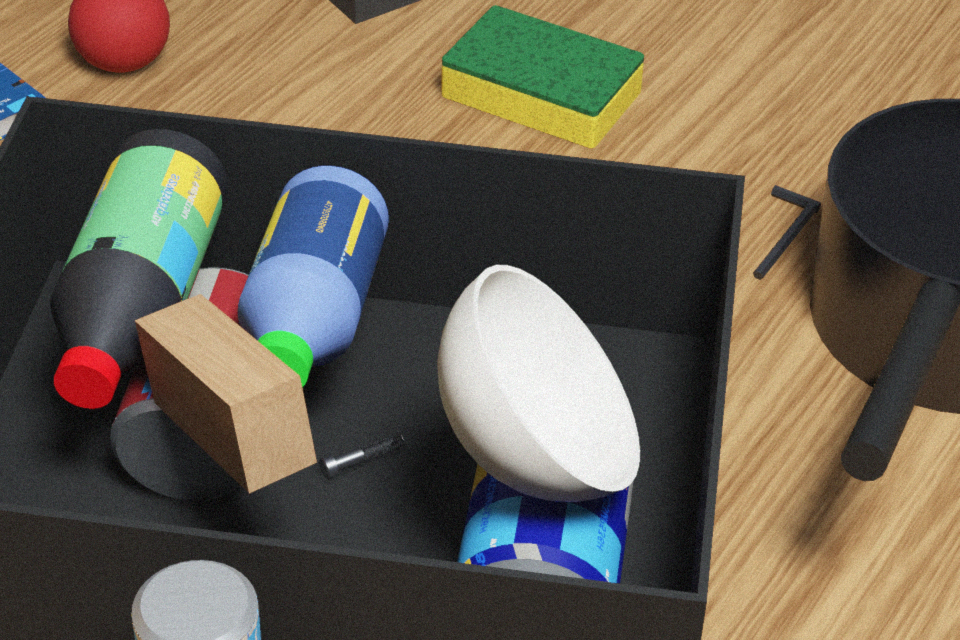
[request] Tell me the distance from the viewpoint to the hex key at (791, 231).
[reply] 4.1 ft
[request] How long would a straight line from the bottle at (133, 257) to the sponge at (542, 76) be?
[reply] 1.2 ft
[request] The spot at (407, 57) — depth?
[reply] 4.6 ft
[request] Work out how far the bottle at (133, 257) is from the camera's viewpoint.
[reply] 3.4 ft
[request] Next: the spot at (723, 49) or the spot at (152, 591), which is closer to the camera?
[reply] the spot at (152, 591)
